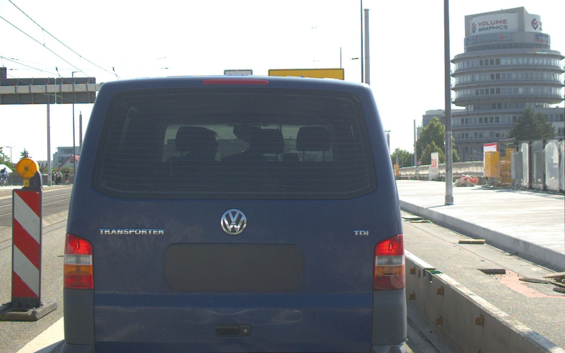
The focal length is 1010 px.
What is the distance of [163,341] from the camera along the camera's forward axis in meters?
4.96

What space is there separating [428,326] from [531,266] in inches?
259

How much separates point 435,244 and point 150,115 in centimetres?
1359

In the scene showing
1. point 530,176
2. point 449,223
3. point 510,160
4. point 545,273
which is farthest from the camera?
point 510,160

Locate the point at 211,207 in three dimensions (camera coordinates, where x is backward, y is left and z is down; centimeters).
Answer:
(-504, 35, 17)

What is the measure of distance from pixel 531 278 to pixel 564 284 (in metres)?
0.77

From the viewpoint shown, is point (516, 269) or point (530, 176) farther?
point (530, 176)

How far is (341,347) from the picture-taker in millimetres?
5009

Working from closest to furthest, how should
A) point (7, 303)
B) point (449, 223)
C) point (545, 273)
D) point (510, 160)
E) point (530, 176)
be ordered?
point (7, 303) < point (545, 273) < point (449, 223) < point (530, 176) < point (510, 160)

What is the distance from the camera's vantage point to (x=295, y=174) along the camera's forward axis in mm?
5054

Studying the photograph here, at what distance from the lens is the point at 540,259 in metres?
16.0

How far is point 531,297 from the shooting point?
38.0 feet

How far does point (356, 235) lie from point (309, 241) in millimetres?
244

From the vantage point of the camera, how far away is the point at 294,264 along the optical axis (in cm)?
500

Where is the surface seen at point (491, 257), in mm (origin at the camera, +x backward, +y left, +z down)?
(-16546, -3459, 1385)

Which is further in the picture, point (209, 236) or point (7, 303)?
point (7, 303)

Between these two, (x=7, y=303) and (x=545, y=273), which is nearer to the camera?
(x=7, y=303)

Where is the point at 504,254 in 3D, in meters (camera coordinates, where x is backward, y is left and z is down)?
(-17.01, -3.78, 1.38)

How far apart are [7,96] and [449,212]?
59.7 meters

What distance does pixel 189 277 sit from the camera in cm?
503

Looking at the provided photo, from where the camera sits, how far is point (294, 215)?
5021mm

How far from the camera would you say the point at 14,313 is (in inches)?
369

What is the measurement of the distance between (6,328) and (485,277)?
259 inches
